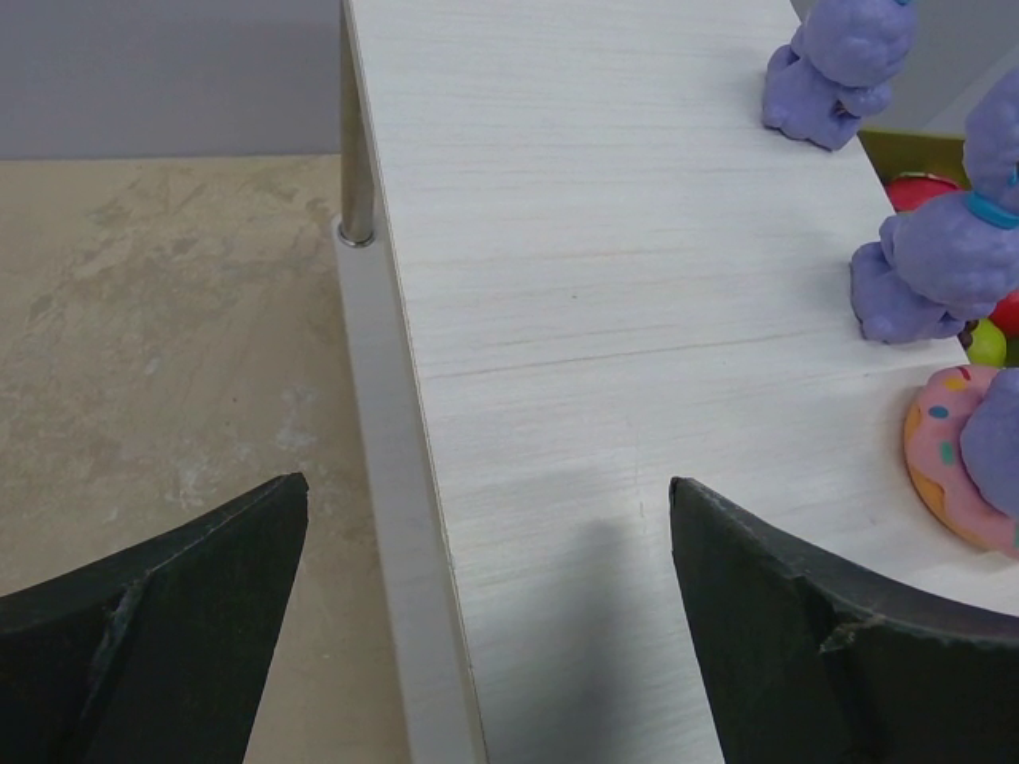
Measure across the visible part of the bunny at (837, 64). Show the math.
Actual span ~ 3.9 cm
Opposite edges: (787, 45), (887, 83)
Span in the image = sqrt((887 - 787)**2 + (83 - 45)**2) = 107 px
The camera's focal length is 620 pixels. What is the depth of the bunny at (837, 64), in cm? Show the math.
Depth = focal length * actual span / span in the image = 620 * 3.9 / 107 = 22.6 cm
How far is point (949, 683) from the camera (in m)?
0.054
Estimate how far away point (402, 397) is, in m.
0.459
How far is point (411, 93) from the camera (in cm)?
20.7
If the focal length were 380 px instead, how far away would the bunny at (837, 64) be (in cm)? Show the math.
Depth = focal length * actual span / span in the image = 380 * 3.9 / 107 = 13.9 cm
